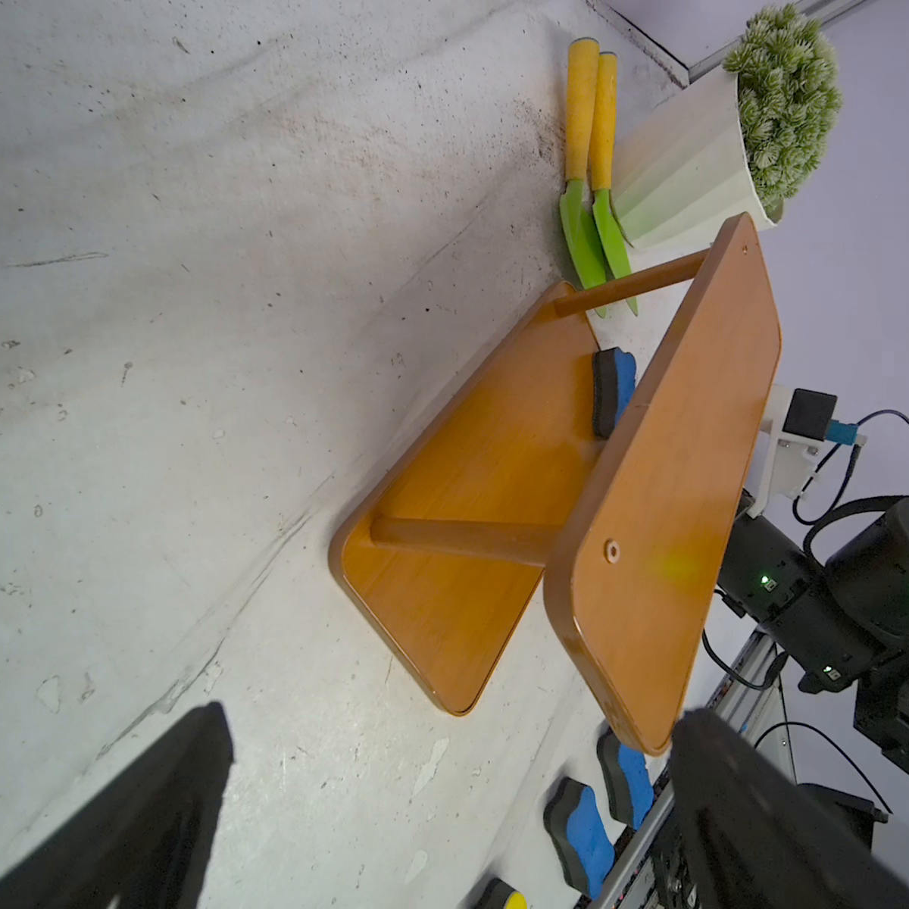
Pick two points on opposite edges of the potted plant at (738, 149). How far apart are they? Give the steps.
Actual size ≈ 12.3 cm
Edges: (683, 91), (786, 199)
Size in pixels = √((786 - 683)² + (199 - 91)²) = 149 px
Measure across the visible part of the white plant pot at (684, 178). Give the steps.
Actual size ≈ 11.5 cm
Edges: (611, 194), (744, 148)
Size in pixels = √((744 - 611)² + (194 - 148)²) = 141 px
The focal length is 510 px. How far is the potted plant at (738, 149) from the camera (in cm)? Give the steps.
Depth = focal length · actual size / size in pixels = 510 · 12.3 / 149 = 42.1 cm
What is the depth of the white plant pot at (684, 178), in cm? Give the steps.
Depth = focal length · actual size / size in pixels = 510 · 11.5 / 141 = 41.6 cm
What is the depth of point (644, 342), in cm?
53.1
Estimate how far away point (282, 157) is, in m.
0.261
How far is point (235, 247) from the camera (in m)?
0.241
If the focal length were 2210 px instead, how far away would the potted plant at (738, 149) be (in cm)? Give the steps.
Depth = focal length · actual size / size in pixels = 2210 · 12.3 / 149 = 182.4 cm
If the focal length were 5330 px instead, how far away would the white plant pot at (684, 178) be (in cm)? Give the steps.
Depth = focal length · actual size / size in pixels = 5330 · 11.5 / 141 = 434.7 cm
